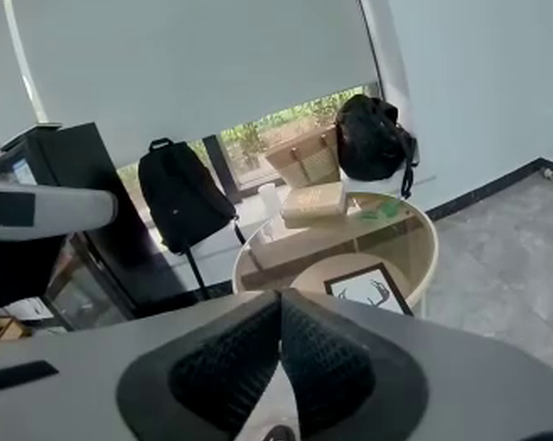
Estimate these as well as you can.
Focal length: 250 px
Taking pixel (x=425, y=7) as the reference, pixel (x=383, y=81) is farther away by 357 mm.
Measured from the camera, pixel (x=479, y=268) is 977 mm away.
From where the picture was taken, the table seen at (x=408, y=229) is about 774 mm away.
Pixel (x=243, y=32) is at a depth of 972 mm.
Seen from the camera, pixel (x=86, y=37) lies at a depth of 908 mm.
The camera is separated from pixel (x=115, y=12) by 864 mm.
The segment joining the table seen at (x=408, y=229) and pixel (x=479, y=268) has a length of 554 mm.
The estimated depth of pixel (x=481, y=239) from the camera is 1091 mm.
